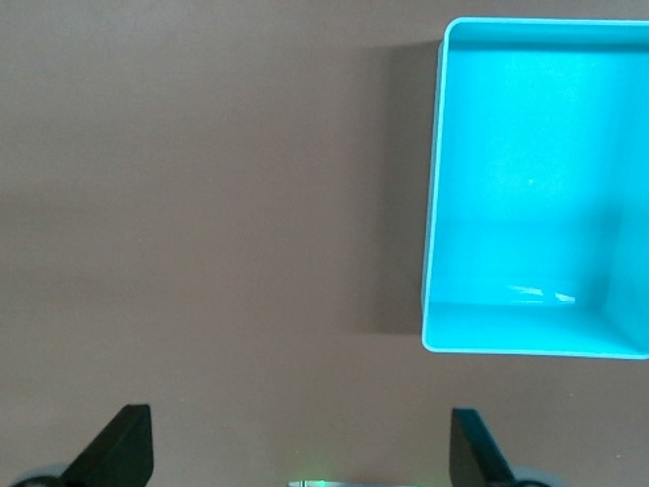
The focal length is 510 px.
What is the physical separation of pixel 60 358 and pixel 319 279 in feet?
1.19

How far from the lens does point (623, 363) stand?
0.62 m

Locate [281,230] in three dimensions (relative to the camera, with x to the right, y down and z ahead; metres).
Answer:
(-0.050, -0.016, 0.603)

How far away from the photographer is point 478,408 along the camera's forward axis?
65.8cm

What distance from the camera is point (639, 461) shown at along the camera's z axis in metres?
0.67

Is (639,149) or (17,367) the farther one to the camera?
(17,367)

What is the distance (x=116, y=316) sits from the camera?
654 mm

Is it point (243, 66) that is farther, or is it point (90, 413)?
point (90, 413)

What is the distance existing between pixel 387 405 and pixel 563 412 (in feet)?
0.75

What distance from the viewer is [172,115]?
1.872 feet

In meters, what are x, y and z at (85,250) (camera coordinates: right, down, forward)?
(-0.292, 0.008, 0.629)

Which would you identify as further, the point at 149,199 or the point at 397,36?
the point at 149,199

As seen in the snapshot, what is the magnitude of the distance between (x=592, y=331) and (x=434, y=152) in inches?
10.47

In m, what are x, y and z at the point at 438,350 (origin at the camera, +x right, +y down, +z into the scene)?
(0.116, 0.109, 0.519)

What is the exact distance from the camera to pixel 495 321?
0.58 m

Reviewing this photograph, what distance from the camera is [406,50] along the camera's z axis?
20.92 inches

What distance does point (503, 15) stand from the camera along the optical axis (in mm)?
514

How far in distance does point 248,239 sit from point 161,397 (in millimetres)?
258

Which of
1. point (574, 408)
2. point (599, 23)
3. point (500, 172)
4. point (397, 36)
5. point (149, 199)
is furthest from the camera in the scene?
point (574, 408)

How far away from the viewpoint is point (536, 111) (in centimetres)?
54.1

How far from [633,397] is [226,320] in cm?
52.6

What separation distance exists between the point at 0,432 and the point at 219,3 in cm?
64.7

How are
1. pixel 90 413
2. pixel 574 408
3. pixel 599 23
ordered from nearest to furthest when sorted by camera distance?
pixel 599 23 < pixel 574 408 < pixel 90 413
